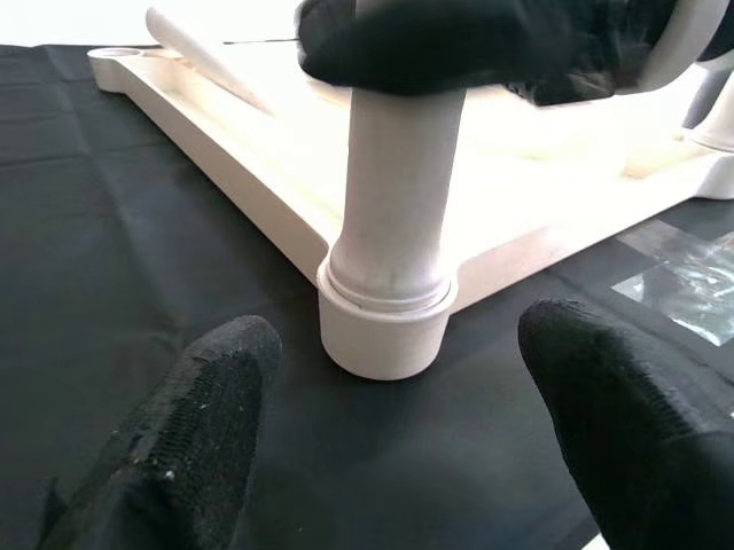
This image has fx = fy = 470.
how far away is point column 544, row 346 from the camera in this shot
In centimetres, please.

9.1cm.

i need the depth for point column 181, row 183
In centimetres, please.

28.1cm.

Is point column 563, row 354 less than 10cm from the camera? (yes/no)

Yes.

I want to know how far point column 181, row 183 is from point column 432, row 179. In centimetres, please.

20.6cm.

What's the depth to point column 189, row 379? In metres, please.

0.069m.

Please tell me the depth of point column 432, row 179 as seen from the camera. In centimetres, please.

12.3cm.

